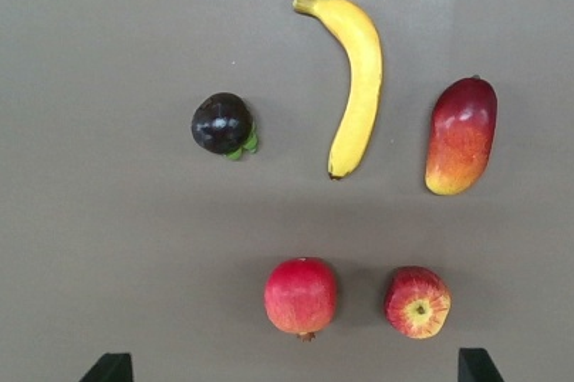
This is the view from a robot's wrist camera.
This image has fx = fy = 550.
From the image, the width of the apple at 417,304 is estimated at 0.066 m.
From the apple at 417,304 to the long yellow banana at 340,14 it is 0.300 m.
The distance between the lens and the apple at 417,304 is 0.558 m.
